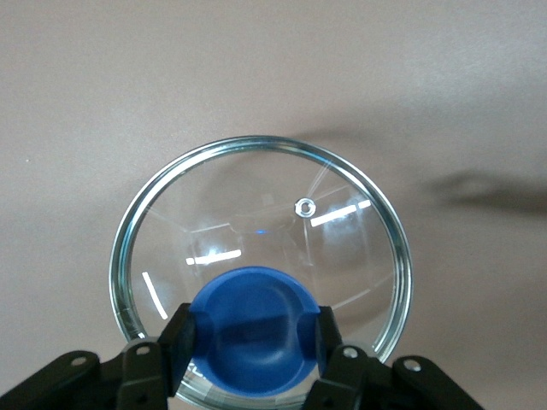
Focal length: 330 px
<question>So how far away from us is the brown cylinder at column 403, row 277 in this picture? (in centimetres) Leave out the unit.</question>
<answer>Can't see any brown cylinder</answer>
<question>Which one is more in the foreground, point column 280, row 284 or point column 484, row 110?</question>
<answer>point column 280, row 284</answer>
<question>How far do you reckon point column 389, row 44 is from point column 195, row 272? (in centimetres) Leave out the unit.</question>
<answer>24.9</answer>
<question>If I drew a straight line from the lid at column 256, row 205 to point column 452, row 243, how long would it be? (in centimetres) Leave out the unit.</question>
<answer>17.7</answer>
